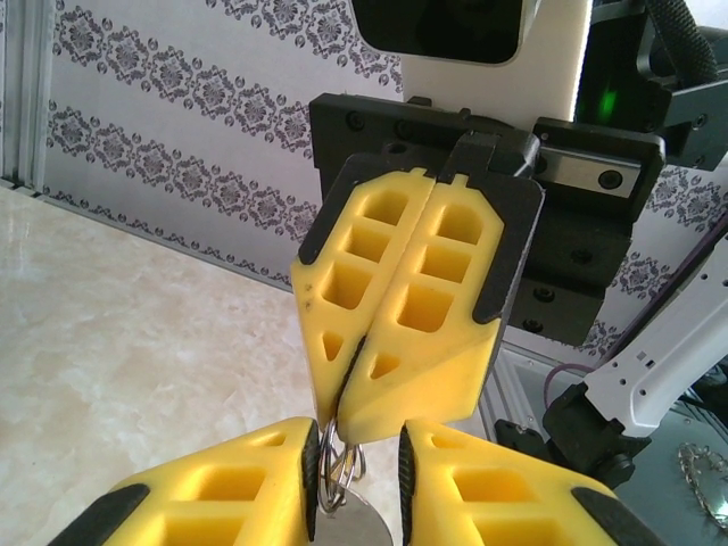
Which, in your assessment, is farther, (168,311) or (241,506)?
(168,311)

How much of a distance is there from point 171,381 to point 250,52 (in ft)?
1.40

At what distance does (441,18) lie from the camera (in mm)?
104

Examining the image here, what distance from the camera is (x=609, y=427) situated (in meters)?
0.42

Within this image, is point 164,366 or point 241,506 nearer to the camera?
point 241,506

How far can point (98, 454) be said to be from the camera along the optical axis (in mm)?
358

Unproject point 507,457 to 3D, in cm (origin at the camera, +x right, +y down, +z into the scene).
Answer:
(2.5, 3.0, 7.3)

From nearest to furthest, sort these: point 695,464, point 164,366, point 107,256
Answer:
point 164,366 < point 107,256 < point 695,464

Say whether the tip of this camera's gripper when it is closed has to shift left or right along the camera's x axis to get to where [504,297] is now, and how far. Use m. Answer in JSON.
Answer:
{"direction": "right", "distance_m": 0.031}

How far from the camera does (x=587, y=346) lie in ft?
2.62

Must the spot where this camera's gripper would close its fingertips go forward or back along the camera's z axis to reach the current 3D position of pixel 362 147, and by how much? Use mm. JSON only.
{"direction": "forward", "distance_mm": 46}

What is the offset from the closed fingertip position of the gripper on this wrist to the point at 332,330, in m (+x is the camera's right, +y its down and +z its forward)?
(-0.006, -0.022, 0.006)

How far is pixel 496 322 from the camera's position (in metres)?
0.09

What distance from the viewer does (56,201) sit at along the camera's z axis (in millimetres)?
659

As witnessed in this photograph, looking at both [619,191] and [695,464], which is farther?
[695,464]

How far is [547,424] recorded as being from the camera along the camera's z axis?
18.80 inches

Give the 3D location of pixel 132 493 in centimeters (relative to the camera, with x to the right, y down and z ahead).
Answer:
(-3.2, 3.1, 6.3)

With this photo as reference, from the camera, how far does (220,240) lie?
721mm

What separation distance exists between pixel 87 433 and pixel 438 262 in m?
0.38

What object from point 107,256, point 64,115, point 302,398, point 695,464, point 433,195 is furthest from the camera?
point 695,464

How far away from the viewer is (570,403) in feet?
1.52

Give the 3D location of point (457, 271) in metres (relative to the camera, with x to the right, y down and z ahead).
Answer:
(0.023, -0.001, 0.104)

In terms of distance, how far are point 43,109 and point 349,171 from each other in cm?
69.7

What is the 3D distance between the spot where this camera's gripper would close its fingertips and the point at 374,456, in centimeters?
40.6

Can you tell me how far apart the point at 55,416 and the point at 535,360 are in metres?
0.70

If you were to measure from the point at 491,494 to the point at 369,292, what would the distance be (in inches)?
1.87

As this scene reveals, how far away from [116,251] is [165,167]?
16.2 centimetres
